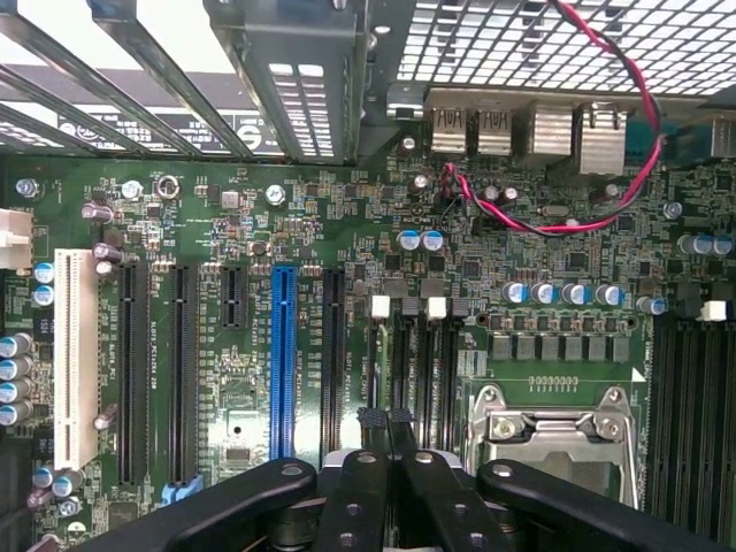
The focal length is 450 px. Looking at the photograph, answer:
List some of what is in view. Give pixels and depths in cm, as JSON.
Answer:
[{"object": "silver processor socket", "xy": [552, 431], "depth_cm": 19.0}]

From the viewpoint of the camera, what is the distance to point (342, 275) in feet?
0.602

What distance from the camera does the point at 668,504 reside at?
19.8 cm

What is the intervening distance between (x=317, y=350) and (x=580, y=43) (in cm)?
14.0

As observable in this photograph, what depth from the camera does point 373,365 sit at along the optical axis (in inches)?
7.51

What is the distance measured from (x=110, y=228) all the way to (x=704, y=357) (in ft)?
0.846

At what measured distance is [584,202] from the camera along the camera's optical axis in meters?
0.194

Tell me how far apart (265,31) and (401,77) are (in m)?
0.076

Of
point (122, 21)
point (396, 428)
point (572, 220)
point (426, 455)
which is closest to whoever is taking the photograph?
point (122, 21)

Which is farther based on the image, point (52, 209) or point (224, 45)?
point (52, 209)

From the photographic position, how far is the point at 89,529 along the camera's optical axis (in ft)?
0.620

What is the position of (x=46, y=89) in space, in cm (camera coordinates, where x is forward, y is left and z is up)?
(11.5, 8.2, 4.9)

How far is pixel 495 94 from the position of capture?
15.7cm

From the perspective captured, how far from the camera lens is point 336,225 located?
0.621 feet

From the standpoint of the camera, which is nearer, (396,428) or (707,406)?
(396,428)

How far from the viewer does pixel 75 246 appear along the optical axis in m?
0.184

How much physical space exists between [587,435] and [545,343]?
46 mm

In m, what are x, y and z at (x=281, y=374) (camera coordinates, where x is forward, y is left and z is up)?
(0.183, 0.035, -0.038)
